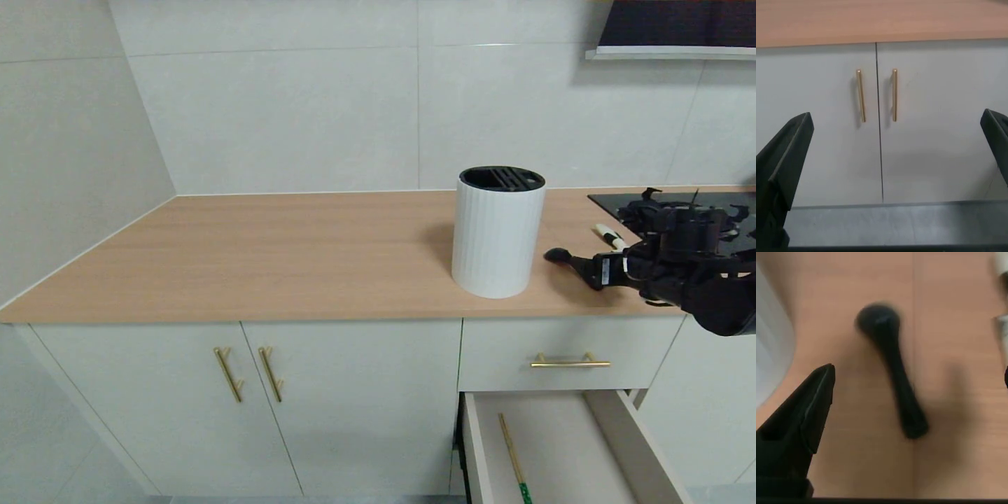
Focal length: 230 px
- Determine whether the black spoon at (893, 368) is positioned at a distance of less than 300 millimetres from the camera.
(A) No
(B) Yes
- B
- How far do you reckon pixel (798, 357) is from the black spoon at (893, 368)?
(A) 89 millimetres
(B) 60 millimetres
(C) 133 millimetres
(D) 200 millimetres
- A
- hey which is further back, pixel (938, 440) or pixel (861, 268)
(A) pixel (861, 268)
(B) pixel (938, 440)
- A
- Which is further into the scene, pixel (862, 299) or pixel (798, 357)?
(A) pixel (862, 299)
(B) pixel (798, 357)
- A
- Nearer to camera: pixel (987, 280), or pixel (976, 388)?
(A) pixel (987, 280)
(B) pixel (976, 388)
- B
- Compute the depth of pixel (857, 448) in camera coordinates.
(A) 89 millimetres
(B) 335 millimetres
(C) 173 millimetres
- C
